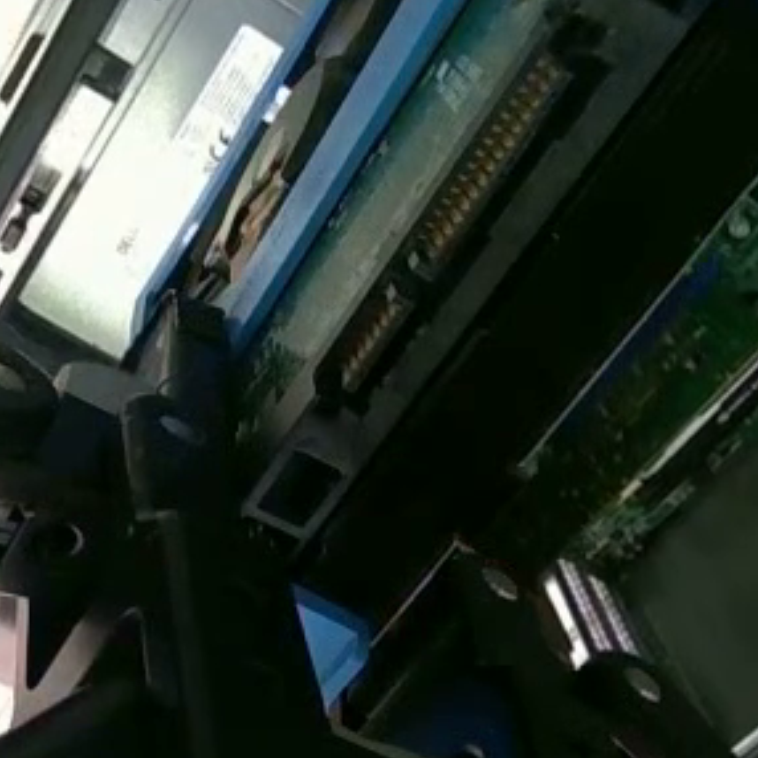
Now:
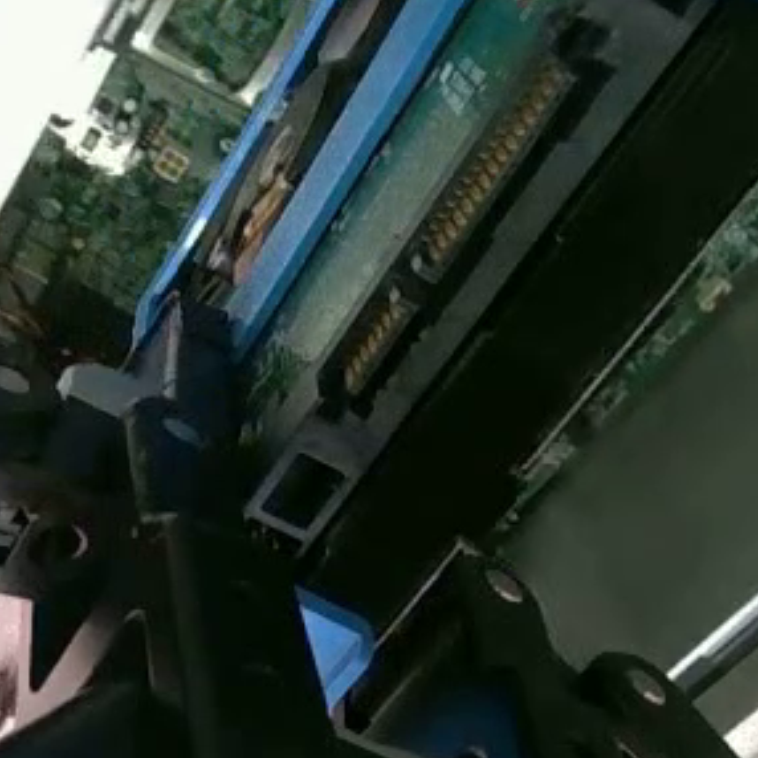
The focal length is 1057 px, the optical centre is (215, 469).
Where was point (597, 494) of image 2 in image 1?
[718, 530]
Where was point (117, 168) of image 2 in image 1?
hidden
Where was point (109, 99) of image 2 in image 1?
hidden
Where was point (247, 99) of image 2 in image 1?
hidden
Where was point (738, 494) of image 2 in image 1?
out of view
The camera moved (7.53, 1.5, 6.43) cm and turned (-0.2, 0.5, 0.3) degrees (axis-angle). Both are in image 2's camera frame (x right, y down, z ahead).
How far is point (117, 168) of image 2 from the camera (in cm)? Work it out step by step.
Same point in image 1: hidden, so can't triangulate
Estimated depth ≈ 38.4 cm
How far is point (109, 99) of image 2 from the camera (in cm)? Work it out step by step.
Same point in image 1: hidden, so can't triangulate
Estimated depth ≈ 37.1 cm
